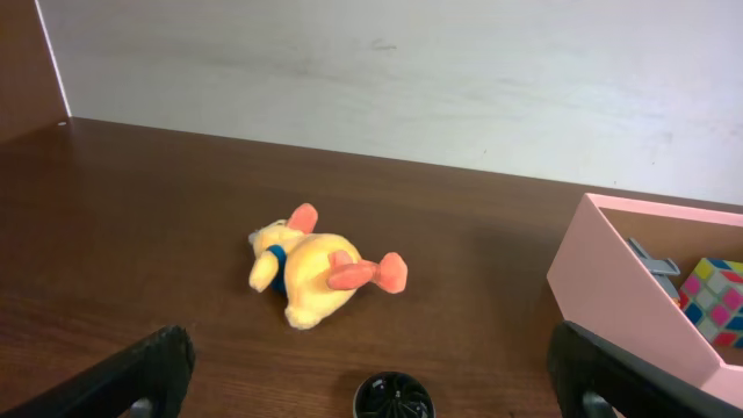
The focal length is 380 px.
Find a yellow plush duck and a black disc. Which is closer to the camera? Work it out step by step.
Yellow plush duck: at (310, 265), depth ≈ 29.9 cm
Black disc: at (390, 396), depth ≈ 24.1 cm
Depths: 24.1 < 29.9
Answer: black disc
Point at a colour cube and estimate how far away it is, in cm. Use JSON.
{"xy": [711, 294], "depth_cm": 34.3}
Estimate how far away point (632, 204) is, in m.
0.350
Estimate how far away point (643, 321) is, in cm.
24.8
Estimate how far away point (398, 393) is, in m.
0.243
